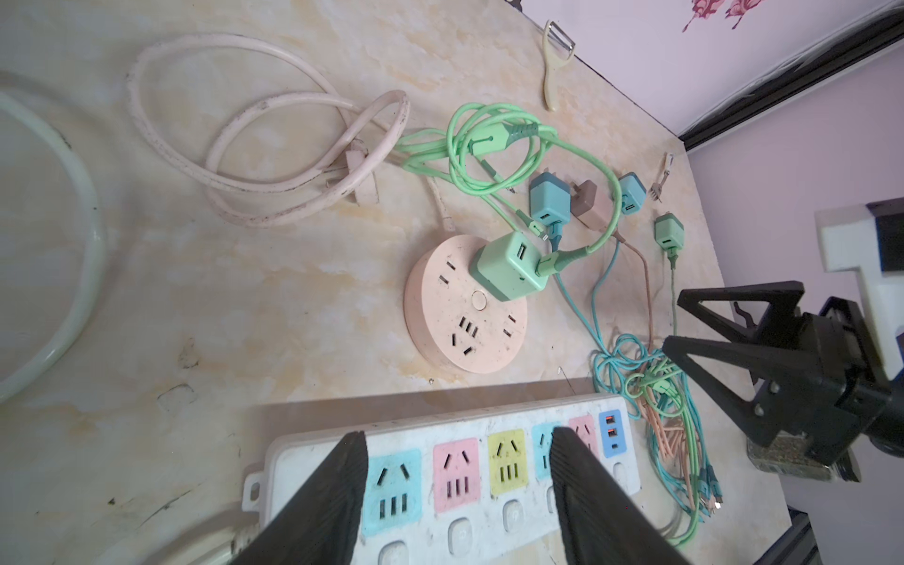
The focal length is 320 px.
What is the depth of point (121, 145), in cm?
17.1
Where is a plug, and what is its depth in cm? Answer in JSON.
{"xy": [504, 263], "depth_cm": 21.3}
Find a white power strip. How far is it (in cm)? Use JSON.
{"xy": [459, 497], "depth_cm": 19.3}
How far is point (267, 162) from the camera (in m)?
0.21
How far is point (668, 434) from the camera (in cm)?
38.8
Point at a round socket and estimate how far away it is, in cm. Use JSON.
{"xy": [466, 330], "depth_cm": 22.9}
